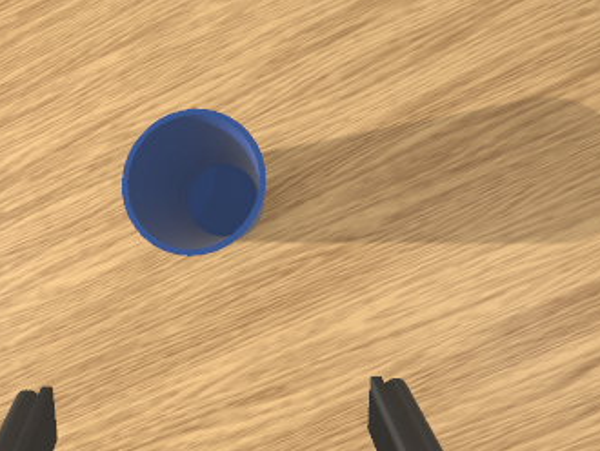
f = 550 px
Camera distance of the cup located at [193, 182]?
=> About 322 millimetres
Check whether the distance from the camera to the surface at [510, 31] is below 450 millimetres.
=> Yes
Tell me the distance from the viewpoint to the surface at [19, 128].
=> About 337 millimetres
Guess how far the surface at [560, 344] is from the lens.
=> About 308 millimetres
How far away from the viewer does the surface at [142, 59] sit?
=> About 335 millimetres
How far would I have to move to get from the cup located at [193, 182] to the surface at [510, 31] in a straight line?
=> About 201 millimetres
